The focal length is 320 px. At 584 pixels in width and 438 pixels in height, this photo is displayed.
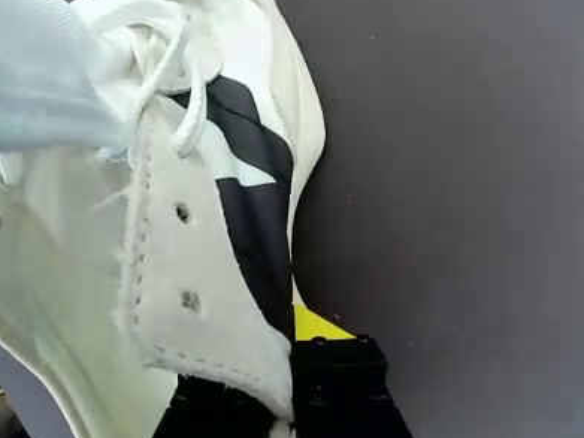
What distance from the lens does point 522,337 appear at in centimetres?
13.8

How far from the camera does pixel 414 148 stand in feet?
0.46

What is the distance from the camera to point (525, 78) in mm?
127

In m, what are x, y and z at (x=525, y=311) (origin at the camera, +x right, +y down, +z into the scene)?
(0.132, 0.056, 0.137)

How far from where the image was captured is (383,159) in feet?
0.47

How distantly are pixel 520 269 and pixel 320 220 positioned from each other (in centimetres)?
11.5

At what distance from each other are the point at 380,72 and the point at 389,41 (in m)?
0.02

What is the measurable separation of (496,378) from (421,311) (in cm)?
7.6

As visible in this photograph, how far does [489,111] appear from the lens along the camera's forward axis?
13.3 cm

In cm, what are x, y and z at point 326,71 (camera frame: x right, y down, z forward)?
(1.8, -7.4, 14.4)

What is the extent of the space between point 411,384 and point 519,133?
0.15m

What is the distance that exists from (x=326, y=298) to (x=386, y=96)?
0.10m

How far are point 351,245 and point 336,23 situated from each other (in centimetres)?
11.6

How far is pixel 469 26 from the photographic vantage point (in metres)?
0.13

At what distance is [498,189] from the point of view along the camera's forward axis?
136 mm

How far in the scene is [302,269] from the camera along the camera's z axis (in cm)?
15.5

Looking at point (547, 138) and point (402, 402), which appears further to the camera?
point (402, 402)

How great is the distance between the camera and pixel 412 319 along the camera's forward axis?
0.15 meters

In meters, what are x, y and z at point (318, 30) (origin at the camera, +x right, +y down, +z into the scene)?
(0.015, -0.098, 0.143)
